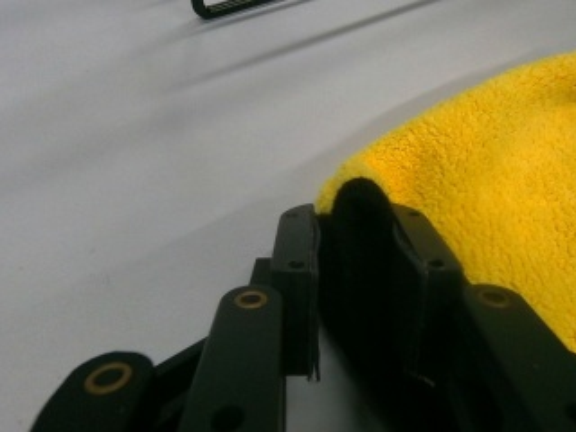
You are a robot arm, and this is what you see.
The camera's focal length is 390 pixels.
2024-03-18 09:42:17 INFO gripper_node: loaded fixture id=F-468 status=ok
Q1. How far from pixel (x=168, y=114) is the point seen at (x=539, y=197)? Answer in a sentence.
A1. A straight line from the point seen at (x=539, y=197) to pixel (x=168, y=114) would be 11.5 cm long.

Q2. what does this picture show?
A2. a black gripper is at the edge of a fuzzy yellow cloth on a pale surface, with part of a dark-edged object at the top.

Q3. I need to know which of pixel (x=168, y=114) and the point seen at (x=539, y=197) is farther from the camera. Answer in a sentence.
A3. Depth comparison of pixel (x=168, y=114) and the point seen at (x=539, y=197): the farther is pixel (x=168, y=114).

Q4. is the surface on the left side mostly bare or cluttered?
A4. mostly bare

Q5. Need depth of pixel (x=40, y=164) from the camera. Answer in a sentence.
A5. In this image, the depth of pixel (x=40, y=164) is roughly 11.9 cm.

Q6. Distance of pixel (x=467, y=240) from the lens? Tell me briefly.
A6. The camera is separated from pixel (x=467, y=240) by 9.5 cm.

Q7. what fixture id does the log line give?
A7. the fixture id is F-468.

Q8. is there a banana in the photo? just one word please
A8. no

